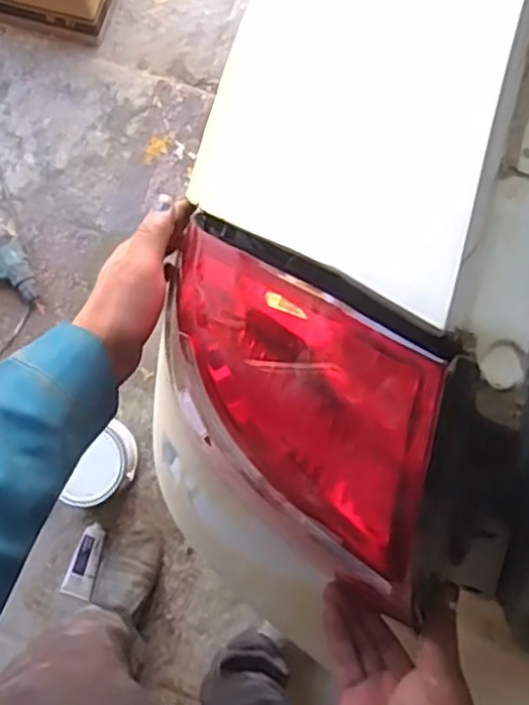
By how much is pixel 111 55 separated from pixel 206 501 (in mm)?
1234

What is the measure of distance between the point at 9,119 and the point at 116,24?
34.1 cm

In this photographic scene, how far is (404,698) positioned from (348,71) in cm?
44.5

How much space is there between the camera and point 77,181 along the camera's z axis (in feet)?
4.841

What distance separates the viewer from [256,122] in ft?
1.696

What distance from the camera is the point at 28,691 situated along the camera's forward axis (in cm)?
63.3

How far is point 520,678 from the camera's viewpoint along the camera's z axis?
0.687 metres

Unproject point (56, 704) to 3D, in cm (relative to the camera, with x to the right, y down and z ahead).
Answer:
(-17.6, 29.3, 60.9)

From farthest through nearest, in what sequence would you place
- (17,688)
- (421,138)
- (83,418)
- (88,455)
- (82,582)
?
1. (82,582)
2. (88,455)
3. (17,688)
4. (421,138)
5. (83,418)

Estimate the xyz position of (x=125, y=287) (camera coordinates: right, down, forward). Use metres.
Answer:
(-0.097, -0.046, 0.474)

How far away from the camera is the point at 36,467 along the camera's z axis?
1.391ft

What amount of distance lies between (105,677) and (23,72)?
1302mm

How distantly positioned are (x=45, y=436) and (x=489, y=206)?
29.4 cm

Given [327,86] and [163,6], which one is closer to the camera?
[327,86]

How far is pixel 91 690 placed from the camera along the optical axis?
642 millimetres

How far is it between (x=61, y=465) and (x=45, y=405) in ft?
0.135

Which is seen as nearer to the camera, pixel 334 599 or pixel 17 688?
pixel 334 599

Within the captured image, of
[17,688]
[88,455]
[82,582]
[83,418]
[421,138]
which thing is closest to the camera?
[83,418]

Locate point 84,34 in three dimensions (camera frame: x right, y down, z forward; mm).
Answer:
(-408, -719, 1482)

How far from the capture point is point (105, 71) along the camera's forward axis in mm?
1499

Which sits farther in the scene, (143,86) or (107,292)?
(143,86)

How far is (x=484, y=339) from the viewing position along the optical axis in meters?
0.365

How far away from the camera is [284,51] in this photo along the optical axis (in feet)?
1.723
